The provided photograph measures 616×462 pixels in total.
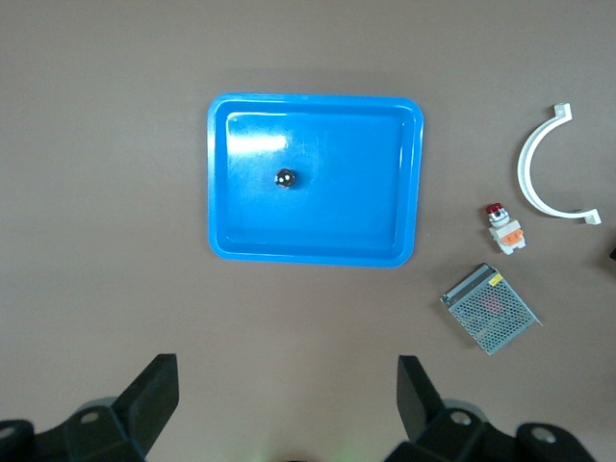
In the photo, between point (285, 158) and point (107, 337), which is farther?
point (107, 337)

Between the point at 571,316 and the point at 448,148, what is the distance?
363 mm

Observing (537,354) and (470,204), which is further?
(537,354)

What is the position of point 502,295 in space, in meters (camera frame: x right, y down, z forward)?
(0.309, 0.098, 0.597)

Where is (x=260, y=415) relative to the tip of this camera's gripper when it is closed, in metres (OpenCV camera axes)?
(-0.085, 0.277, 0.534)

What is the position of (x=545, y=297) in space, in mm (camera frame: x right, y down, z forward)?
(402, 108, 635)

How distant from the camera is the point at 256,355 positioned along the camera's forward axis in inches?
26.66

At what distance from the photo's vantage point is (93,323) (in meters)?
0.681

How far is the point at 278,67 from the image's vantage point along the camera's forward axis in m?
0.590

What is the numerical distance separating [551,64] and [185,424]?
887 mm

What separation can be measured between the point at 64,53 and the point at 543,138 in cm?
78.4

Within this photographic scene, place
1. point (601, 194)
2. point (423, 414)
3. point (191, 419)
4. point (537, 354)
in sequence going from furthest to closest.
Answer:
point (191, 419)
point (537, 354)
point (601, 194)
point (423, 414)

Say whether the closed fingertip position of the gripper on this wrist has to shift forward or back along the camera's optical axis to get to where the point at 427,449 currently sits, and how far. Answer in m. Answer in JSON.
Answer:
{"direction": "back", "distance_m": 0.078}

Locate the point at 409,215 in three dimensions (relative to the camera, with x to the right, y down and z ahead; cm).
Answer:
(15.7, -3.2, 59.5)

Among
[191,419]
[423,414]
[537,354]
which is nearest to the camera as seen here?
[423,414]

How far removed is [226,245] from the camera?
0.628 meters

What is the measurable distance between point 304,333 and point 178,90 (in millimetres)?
462

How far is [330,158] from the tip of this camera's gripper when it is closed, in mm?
485

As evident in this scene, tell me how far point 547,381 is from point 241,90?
731 millimetres

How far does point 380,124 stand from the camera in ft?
1.957

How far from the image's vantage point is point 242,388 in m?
0.690

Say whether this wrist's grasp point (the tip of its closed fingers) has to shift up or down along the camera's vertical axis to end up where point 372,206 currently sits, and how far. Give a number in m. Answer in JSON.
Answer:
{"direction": "up", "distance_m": 0.110}

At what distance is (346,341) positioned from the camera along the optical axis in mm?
665

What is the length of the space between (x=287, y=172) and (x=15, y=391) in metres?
0.677

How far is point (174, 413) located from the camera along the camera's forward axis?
70.6 centimetres

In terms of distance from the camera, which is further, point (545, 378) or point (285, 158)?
point (545, 378)

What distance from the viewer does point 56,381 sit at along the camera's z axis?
0.706 metres
